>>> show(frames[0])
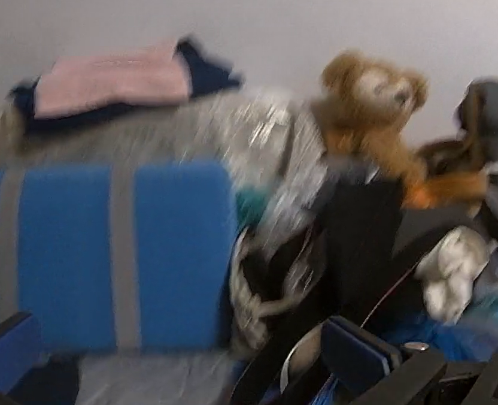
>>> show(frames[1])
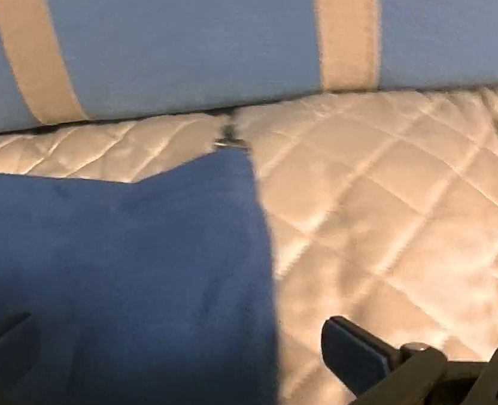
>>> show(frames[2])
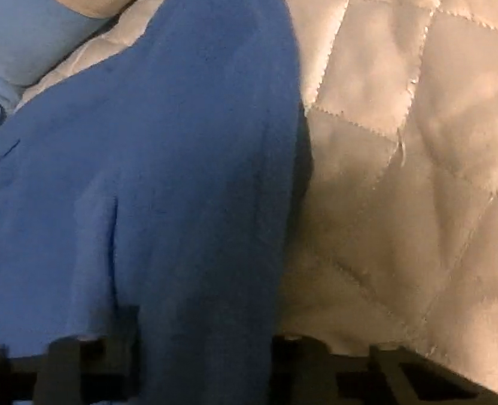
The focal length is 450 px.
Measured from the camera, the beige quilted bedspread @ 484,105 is 4.6 inches away.
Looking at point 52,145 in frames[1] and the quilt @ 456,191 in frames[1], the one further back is point 52,145 in frames[1].
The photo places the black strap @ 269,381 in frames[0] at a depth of 25.4 inches.
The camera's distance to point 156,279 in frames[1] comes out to 8.0 inches.
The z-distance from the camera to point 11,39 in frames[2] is 13.2 inches.
